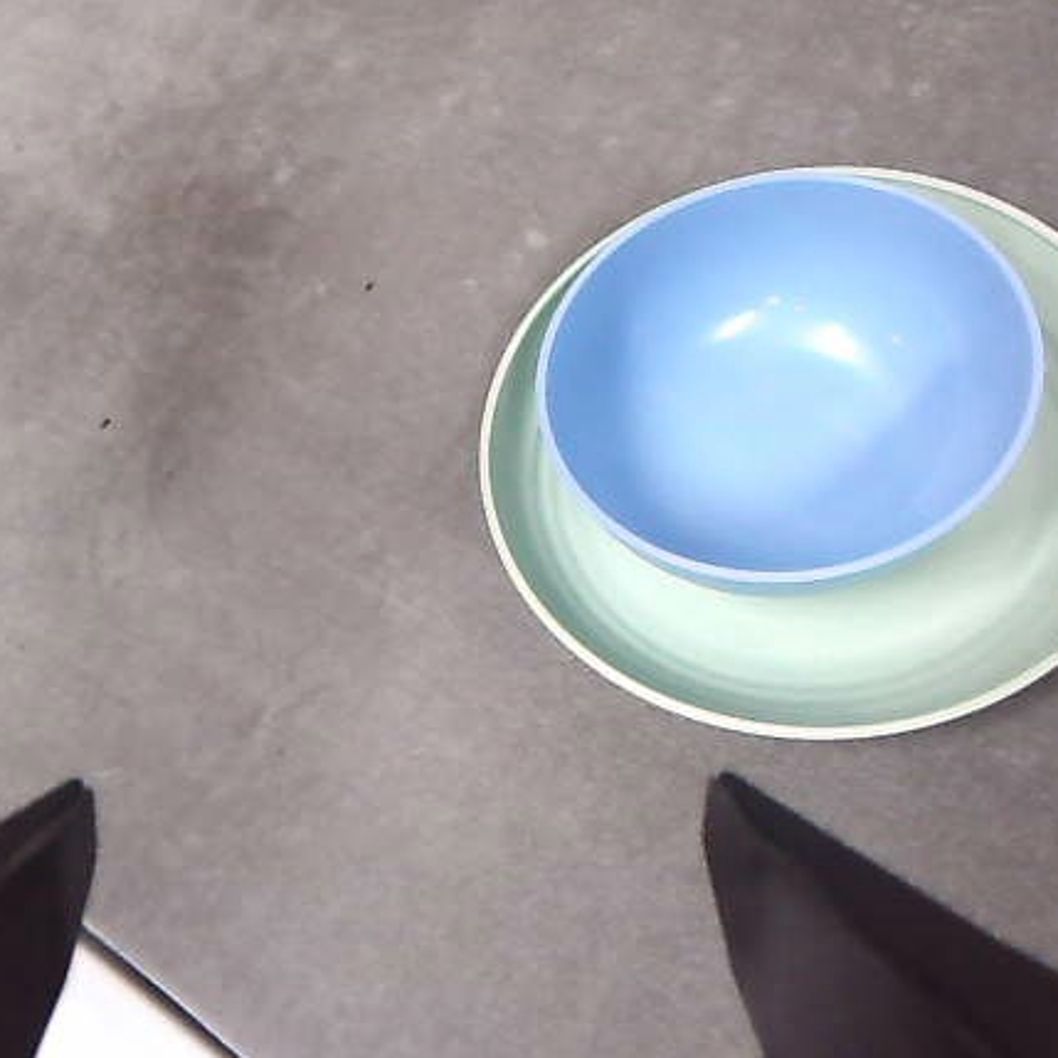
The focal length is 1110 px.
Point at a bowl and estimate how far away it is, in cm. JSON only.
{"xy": [792, 366], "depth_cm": 37.8}
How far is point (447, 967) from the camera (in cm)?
33.1
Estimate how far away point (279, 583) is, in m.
0.40
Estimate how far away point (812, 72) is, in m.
0.43
